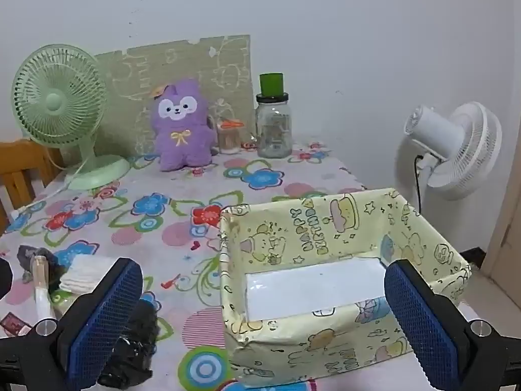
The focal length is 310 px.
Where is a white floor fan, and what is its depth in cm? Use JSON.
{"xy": [461, 145], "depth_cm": 69.1}
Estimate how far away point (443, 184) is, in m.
0.72
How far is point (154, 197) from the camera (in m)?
0.56
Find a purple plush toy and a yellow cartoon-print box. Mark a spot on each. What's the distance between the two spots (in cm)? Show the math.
Purple plush toy: at (179, 115), depth ≈ 66.8 cm
Yellow cartoon-print box: at (274, 236), depth ≈ 32.6 cm
Offset across the image ≈ 28.0 cm
Depth offset = 66.8 − 32.6 = 34.2 cm
Total distance = √(offset across the image² + depth offset²) = √(28.0² + 34.2²) = 44.2 cm
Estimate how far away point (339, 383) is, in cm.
21.8
